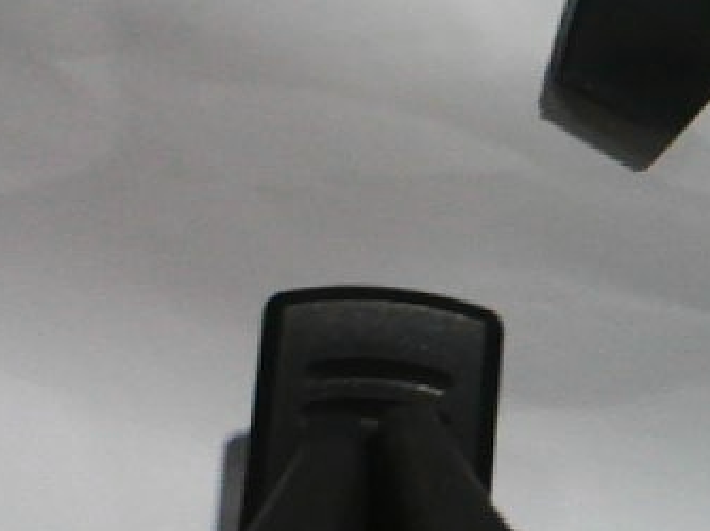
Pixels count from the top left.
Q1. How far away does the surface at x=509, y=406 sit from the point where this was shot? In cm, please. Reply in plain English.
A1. Around 22.1 centimetres.

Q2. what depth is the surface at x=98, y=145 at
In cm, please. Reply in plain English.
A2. The camera is 23.3 centimetres from the surface at x=98, y=145.

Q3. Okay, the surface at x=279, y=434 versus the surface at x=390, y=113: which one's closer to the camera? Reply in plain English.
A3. The surface at x=279, y=434 is nearer the lens.

